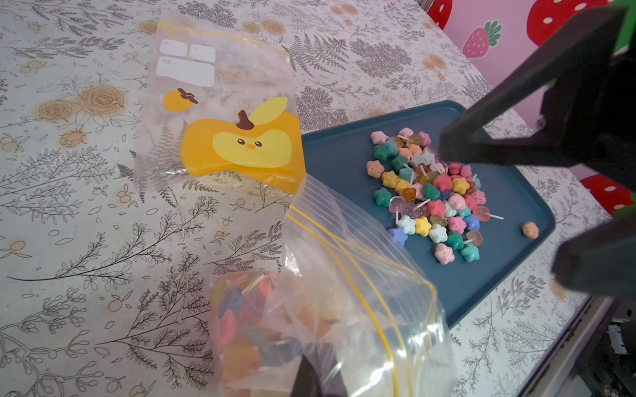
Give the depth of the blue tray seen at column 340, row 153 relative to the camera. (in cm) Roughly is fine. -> ~34 cm
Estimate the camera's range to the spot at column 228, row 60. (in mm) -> ~374 mm
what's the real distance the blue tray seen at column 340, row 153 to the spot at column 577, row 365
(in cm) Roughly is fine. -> ~38 cm
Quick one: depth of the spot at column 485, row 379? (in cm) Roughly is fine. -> ~25 cm
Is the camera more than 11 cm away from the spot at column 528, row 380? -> Yep
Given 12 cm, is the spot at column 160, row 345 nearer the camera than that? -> Nope
